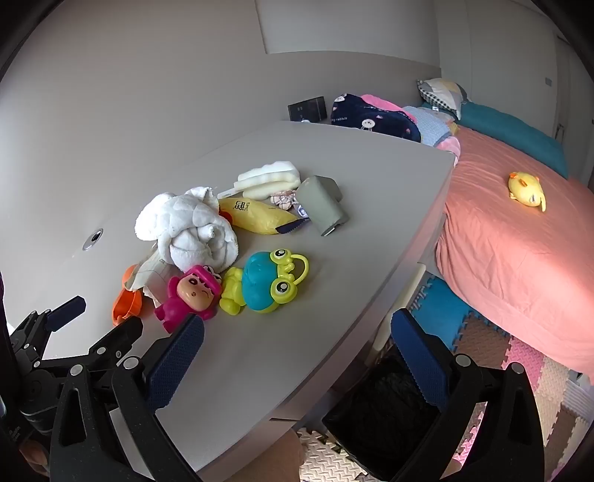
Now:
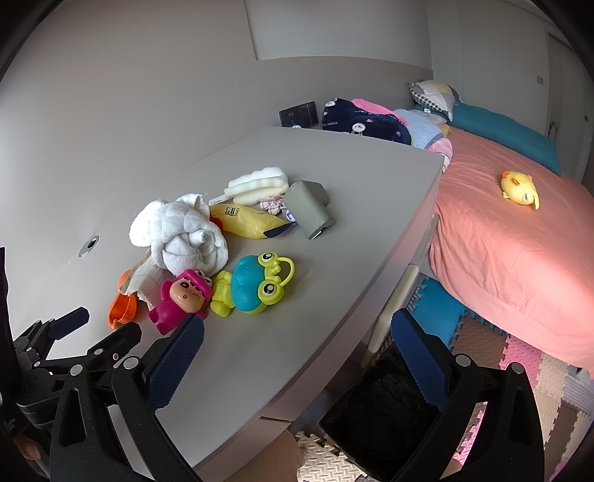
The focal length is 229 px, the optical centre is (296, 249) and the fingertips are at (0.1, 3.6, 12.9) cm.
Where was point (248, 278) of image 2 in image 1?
[260, 275]
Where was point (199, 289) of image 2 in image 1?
[208, 286]
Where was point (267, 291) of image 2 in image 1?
[281, 289]
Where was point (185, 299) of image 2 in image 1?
[193, 296]
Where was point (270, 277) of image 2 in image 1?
[284, 275]
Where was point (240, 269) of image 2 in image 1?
[252, 266]
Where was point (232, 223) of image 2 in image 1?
[243, 217]
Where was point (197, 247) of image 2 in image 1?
[206, 243]
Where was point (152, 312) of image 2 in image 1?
[159, 309]
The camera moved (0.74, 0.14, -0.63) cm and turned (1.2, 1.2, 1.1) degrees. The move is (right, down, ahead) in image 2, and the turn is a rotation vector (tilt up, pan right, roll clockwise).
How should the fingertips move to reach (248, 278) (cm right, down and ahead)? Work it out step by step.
Match in image 1: (260, 275)
Lens distortion: small
With the camera's turn undone = (260, 275) rotated by (-1.2, -1.2, -1.1) degrees = (256, 281)
Disparity in x = 256 - 248 = 8 px, too small to triangulate
Depth ≈ 17.5 cm
Right of the camera ≈ -3.8 cm
Down from the camera ≈ 2.3 cm
From the fingertips = (right, down, depth) - fingertips = (-3.8, 2.3, 17.5) - (0.1, 3.6, 12.9) = (-3.9, -1.3, 4.6) cm
If I closed now, would that point be between the fingertips? no
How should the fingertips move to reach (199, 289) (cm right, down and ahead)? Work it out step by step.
Match in image 1: (208, 286)
Lens distortion: small
With the camera's turn undone = (208, 286) rotated by (-1.2, -1.2, -1.1) degrees = (203, 293)
Disparity in x = 203 - 199 = 4 px, too small to triangulate
Depth ≈ 17.6 cm
Right of the camera ≈ -8.1 cm
Down from the camera ≈ 3.3 cm
From the fingertips = (right, down, depth) - fingertips = (-8.1, 3.3, 17.6) - (0.1, 3.6, 12.9) = (-8.2, -0.3, 4.7) cm
If I closed now, would that point be between the fingertips? no
